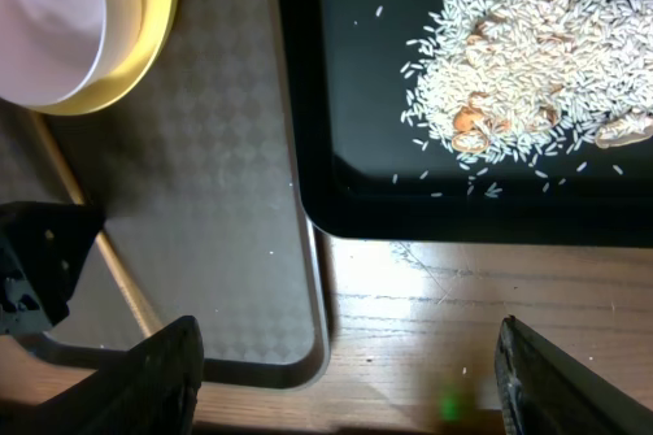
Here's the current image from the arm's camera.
Measured against the claw, the white bowl at (x=38, y=25) lies left.
In the camera picture, the jaws need to travel toward the white bowl at (x=38, y=25) by going up.
The horizontal offset in the image from the tool tip to the black tray at (x=631, y=209) is 157 mm right.
In the pointing direction, the distance still to close between the jaws and the white bowl at (x=38, y=25) is 212 mm.
